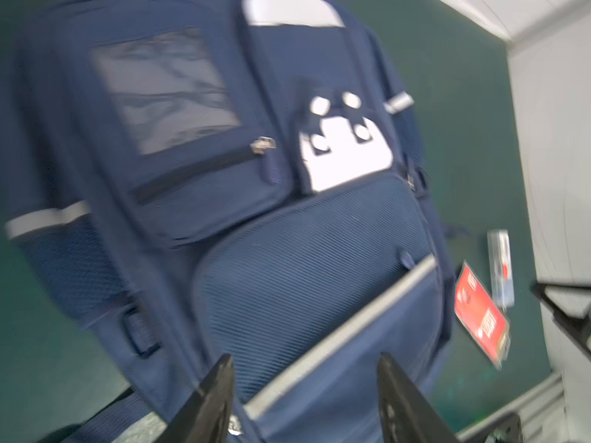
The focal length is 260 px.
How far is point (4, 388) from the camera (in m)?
0.185
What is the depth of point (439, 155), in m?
0.450
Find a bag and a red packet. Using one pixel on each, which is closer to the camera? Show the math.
Bag: at (204, 142), depth ≈ 18.9 cm
Red packet: at (482, 319), depth ≈ 45.0 cm
Comparison: 18.9 < 45.0
Answer: bag
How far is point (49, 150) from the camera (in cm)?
17.2
